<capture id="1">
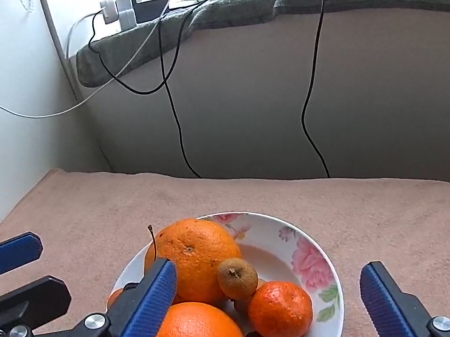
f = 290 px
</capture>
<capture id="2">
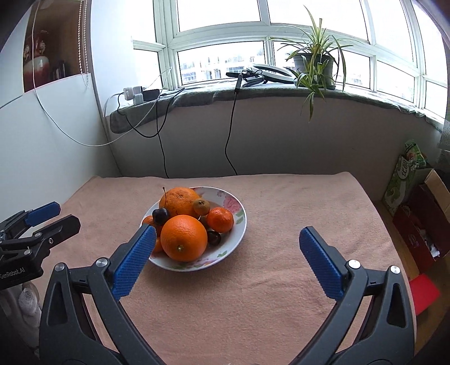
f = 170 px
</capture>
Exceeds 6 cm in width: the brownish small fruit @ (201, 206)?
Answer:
No.
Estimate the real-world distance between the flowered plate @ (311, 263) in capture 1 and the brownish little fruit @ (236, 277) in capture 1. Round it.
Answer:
6 cm.
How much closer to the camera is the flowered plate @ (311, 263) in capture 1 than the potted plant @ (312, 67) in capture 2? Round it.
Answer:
11 cm.
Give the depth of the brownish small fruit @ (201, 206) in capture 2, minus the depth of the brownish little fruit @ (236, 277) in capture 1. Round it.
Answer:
8 cm.
